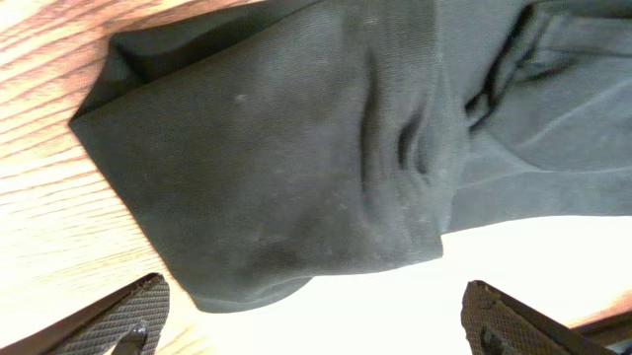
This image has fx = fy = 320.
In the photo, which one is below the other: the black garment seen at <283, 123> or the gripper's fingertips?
the gripper's fingertips
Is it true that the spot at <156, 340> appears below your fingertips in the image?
yes
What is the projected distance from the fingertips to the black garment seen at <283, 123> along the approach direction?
approximately 9.2 cm
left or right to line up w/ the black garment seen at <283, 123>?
left
